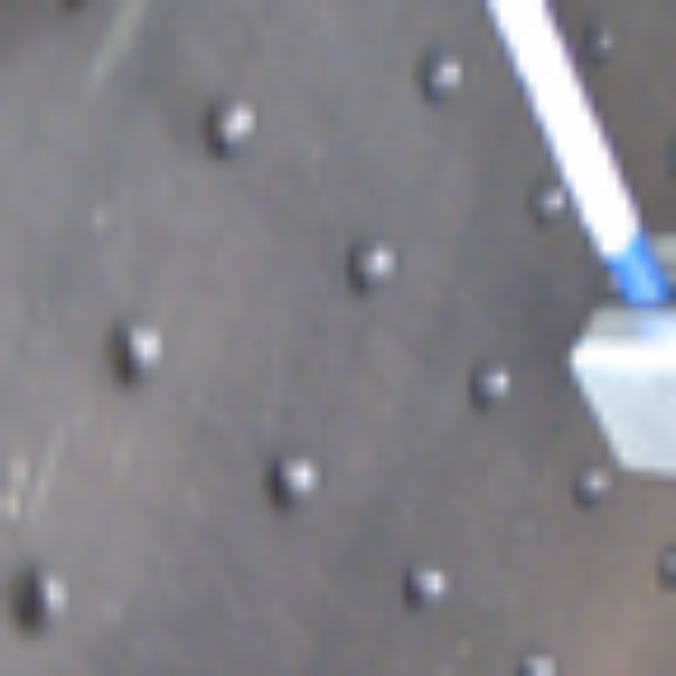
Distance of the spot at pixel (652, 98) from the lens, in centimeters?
~16.6 cm
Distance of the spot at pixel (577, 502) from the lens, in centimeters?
~15.6 cm
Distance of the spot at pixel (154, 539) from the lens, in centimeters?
~11.7 cm
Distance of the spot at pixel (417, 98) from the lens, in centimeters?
~13.8 cm
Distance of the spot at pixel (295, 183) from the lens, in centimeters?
~12.8 cm
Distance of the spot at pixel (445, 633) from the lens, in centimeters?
~14.0 cm
